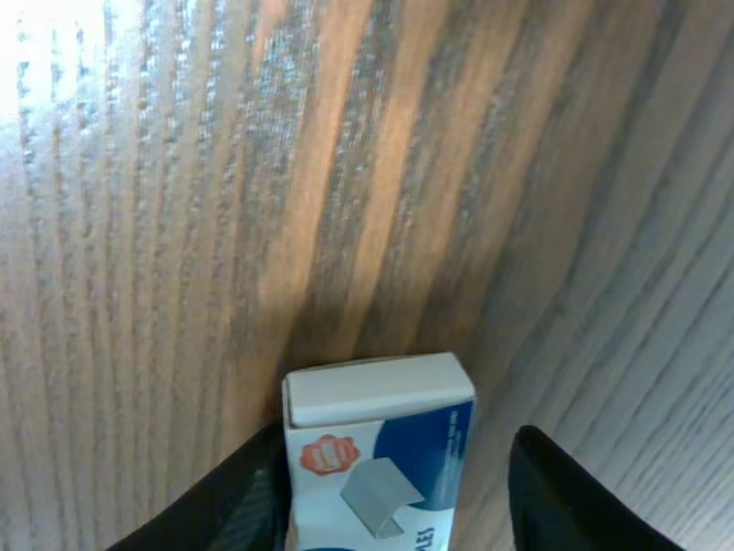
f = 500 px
(1) Distance from camera to point (587, 384) minus distance to point (248, 326): what is it? (Unit: inches)
Solution: 0.8 inches.
(2) Could you tell me how far apart point (240, 440) and point (248, 326) really are? (Unit: inches)
Solution: 1.0 inches.
(3) Would you say point (90, 121) lies more than 4 inches from where the camera is? (Y/N)
Solution: N.
(4) What distance is point (561, 227) from the camera at? (Unit: inches)
Solution: 3.2 inches.
(5) For this photo, is point (240, 440) or point (405, 153) closer to the camera?
Solution: Point (405, 153).
